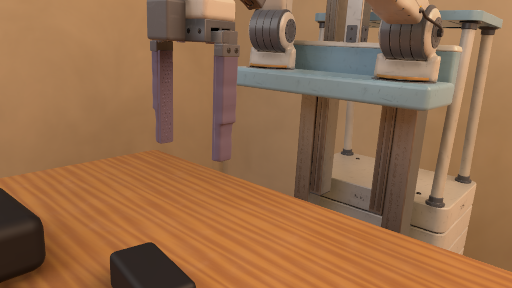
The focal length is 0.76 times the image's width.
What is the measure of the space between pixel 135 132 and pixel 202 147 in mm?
555

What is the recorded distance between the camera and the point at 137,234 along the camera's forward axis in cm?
63.6

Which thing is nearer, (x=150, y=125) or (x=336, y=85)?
(x=336, y=85)

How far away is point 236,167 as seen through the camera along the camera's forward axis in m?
2.843

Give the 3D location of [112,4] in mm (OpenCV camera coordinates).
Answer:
(-755, -733, 2056)

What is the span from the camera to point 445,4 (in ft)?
5.863

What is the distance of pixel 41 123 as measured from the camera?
1.905 meters

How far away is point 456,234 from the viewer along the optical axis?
1231mm

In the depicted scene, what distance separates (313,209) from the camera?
30.44 inches

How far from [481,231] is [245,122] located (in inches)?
60.66

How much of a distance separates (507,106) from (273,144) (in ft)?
4.360

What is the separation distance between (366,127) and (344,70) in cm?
116.0

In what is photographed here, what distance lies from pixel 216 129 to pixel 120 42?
1976 millimetres

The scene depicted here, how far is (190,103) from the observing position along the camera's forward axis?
2.585 meters

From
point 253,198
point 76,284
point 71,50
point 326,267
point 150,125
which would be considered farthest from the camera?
point 150,125

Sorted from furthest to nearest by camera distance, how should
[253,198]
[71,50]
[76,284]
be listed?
[71,50] > [253,198] > [76,284]

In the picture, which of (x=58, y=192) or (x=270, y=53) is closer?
(x=58, y=192)

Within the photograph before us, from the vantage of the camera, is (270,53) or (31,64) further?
(31,64)

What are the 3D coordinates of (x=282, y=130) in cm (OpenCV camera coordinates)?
(17.0, -8.7, 251.4)

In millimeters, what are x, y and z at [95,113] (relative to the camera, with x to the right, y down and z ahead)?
(-863, -164, 2103)

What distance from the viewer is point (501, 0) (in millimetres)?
1645

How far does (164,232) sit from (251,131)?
2.063 metres

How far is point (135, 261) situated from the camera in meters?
0.466
